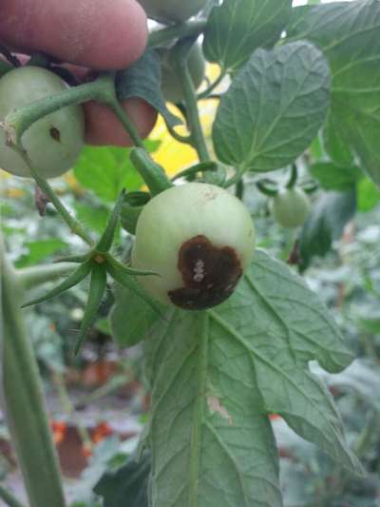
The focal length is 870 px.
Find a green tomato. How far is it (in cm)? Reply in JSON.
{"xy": [193, 245], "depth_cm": 21.9}
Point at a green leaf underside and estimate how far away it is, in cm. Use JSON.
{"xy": [273, 107], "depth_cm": 25.2}
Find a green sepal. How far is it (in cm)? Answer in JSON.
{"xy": [92, 302], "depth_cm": 21.1}
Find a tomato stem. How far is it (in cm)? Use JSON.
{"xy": [190, 100], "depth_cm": 27.3}
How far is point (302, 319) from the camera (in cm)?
26.9
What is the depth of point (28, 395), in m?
0.29
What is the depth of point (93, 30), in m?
0.25
